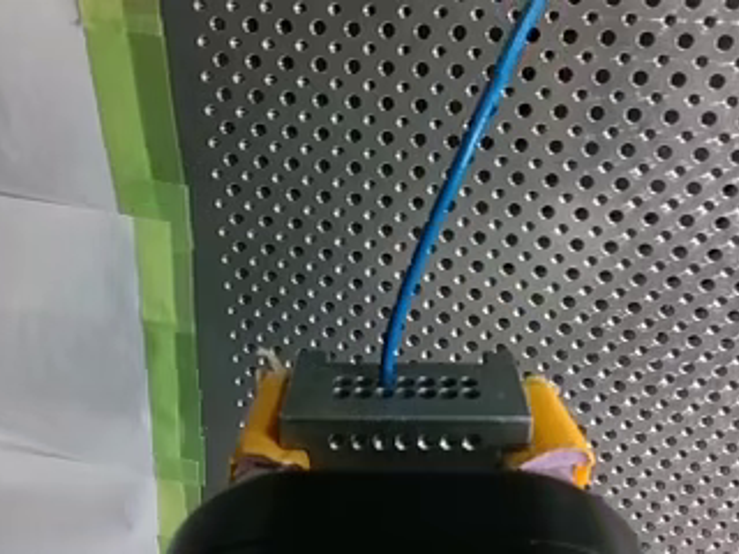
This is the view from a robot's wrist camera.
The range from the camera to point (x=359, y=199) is 446 millimetres.
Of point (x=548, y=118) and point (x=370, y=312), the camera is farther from point (x=370, y=312).
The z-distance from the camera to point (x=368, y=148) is 427 millimetres.
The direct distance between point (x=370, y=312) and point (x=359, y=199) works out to 80 millimetres.
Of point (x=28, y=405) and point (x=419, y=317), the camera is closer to point (x=419, y=317).
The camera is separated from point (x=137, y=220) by 481 millimetres.
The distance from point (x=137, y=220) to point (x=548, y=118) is 278 millimetres.
